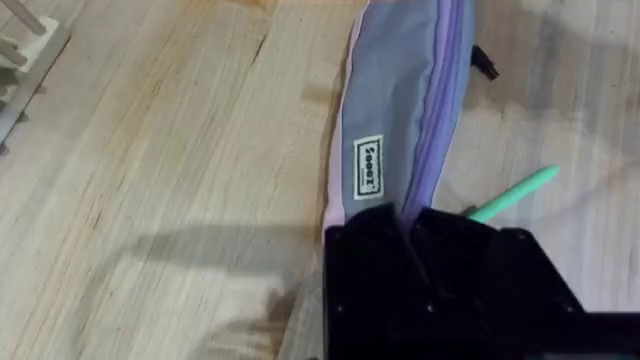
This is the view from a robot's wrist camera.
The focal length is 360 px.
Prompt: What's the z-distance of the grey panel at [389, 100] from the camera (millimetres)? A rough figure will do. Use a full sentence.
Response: Measured from the camera, the grey panel at [389, 100] is 205 mm away.

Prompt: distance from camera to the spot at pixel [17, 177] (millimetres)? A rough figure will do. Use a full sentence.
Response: The spot at pixel [17, 177] appears at a camera distance of 247 mm.

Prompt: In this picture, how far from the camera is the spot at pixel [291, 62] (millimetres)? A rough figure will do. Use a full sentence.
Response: The z-distance from the camera to the spot at pixel [291, 62] is 294 mm.

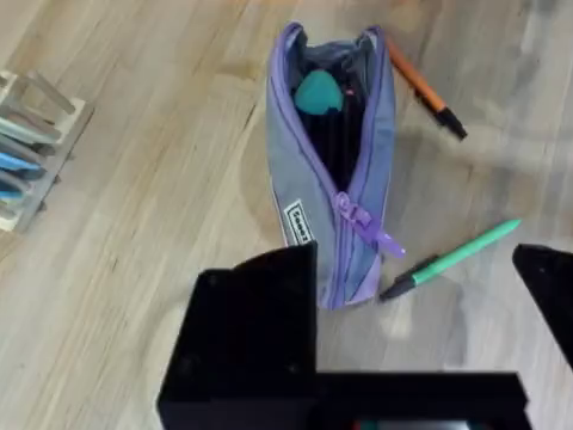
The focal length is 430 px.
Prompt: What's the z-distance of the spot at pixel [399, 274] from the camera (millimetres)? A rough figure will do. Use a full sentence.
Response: Measured from the camera, the spot at pixel [399, 274] is 370 mm away.

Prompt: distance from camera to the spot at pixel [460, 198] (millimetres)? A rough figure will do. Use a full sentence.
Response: The spot at pixel [460, 198] appears at a camera distance of 386 mm.

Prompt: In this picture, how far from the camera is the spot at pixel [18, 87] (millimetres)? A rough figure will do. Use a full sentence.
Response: The z-distance from the camera to the spot at pixel [18, 87] is 409 mm.

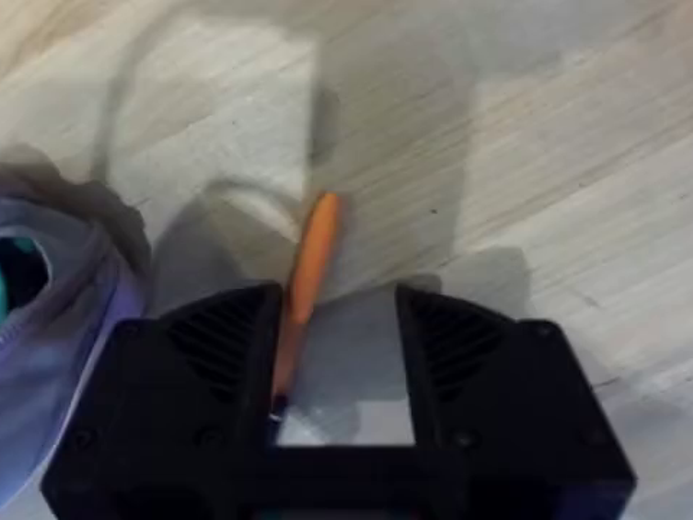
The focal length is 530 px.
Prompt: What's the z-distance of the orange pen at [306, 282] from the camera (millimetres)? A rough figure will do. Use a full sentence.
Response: Measured from the camera, the orange pen at [306, 282] is 209 mm away.

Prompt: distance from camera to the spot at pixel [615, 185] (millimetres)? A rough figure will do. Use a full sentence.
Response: The spot at pixel [615, 185] appears at a camera distance of 202 mm.

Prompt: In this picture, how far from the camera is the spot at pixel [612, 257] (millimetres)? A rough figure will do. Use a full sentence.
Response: The z-distance from the camera to the spot at pixel [612, 257] is 210 mm.

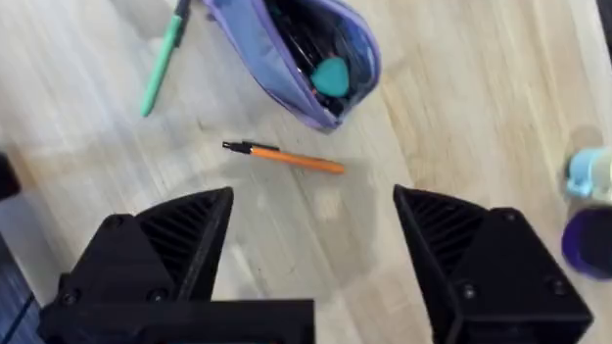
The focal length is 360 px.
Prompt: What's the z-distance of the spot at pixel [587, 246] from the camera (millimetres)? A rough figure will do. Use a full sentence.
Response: Measured from the camera, the spot at pixel [587, 246] is 451 mm away.

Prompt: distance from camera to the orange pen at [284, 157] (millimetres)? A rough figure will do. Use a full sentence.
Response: The orange pen at [284, 157] appears at a camera distance of 412 mm.

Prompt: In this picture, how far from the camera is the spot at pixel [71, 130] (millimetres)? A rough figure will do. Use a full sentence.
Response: The z-distance from the camera to the spot at pixel [71, 130] is 387 mm.

